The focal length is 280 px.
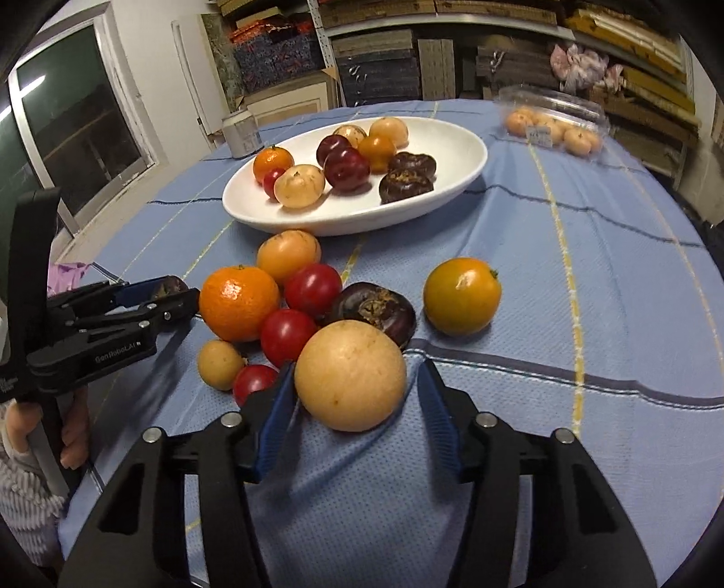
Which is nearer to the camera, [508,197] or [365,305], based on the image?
[365,305]

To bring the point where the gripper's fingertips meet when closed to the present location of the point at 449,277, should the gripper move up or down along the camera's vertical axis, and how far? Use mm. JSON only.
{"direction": "up", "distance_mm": 46}

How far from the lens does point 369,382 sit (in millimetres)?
94

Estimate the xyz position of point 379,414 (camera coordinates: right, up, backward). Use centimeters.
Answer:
(0.8, -4.4, -9.8)

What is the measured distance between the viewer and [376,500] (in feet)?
0.307

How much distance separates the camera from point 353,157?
0.210 m

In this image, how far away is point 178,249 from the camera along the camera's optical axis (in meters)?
0.265

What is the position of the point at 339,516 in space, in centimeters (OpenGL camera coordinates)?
(-0.8, -9.2, -9.0)

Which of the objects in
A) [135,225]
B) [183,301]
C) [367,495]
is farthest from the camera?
[135,225]

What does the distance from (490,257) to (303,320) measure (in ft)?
0.406

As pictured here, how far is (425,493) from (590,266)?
178mm

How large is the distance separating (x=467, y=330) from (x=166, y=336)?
0.687ft

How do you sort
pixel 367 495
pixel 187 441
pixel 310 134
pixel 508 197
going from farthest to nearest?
pixel 310 134 → pixel 508 197 → pixel 367 495 → pixel 187 441

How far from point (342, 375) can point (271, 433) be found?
0.106ft

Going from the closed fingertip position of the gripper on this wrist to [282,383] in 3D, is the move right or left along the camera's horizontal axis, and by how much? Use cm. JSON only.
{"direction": "left", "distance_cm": 3.0}

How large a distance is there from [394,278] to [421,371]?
7.2 cm

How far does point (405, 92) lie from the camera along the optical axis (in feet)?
3.431

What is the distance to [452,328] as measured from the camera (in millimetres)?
122

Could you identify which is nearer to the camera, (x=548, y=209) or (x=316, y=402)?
(x=316, y=402)

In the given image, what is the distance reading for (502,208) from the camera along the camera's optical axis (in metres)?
0.197

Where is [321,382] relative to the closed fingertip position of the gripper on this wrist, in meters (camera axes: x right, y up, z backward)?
(-0.014, 0.006, 0.032)

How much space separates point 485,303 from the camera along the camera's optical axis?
11.5 centimetres

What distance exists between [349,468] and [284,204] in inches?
8.02

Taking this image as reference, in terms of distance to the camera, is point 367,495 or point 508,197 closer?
point 367,495

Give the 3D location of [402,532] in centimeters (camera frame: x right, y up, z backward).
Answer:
(1.8, -9.5, -8.2)

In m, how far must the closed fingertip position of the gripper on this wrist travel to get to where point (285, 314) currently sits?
0.046

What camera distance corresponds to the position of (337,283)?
0.496 feet
